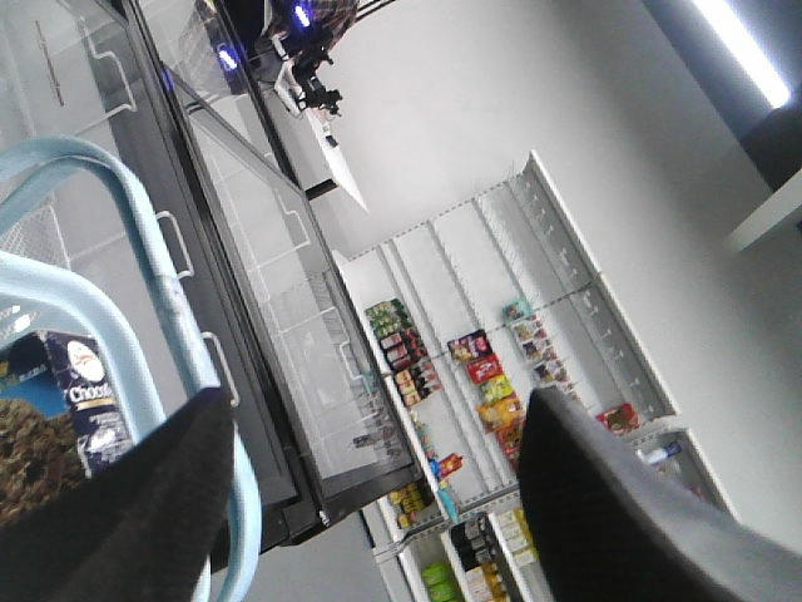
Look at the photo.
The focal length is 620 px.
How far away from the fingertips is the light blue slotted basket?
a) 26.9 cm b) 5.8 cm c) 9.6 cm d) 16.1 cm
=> a) 26.9 cm
